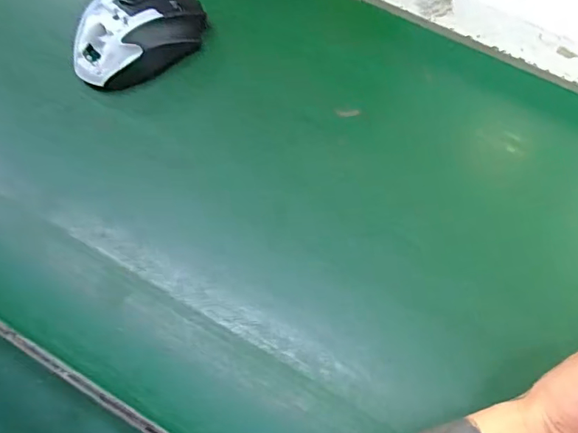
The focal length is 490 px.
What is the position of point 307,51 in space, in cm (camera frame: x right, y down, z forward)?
(2.2, -14.5, 45.3)

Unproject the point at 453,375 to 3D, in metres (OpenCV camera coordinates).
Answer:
(0.113, 0.108, 0.310)

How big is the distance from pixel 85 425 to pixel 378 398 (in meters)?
0.174

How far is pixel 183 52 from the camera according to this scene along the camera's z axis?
45.6cm

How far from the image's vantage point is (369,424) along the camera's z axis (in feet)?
0.954

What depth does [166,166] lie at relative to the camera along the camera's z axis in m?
0.409

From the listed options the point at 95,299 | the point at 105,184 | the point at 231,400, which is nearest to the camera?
the point at 231,400

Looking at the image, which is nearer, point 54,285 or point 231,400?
point 231,400

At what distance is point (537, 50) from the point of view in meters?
0.423

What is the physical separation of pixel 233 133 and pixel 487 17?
259 millimetres

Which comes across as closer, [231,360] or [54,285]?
[231,360]

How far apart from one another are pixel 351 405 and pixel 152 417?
0.398ft

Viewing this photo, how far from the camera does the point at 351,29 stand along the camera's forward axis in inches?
18.14

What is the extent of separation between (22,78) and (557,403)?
46.7 centimetres

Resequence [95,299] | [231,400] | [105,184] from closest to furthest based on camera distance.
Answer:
1. [231,400]
2. [95,299]
3. [105,184]

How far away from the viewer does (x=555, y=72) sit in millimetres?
409

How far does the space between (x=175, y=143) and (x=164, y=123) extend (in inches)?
0.86

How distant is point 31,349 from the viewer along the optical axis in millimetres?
339

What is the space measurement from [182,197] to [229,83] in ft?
0.369

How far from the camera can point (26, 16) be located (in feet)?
1.651

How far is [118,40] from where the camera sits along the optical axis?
0.433m

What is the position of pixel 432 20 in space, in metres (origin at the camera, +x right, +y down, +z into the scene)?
(0.137, -0.180, 0.452)
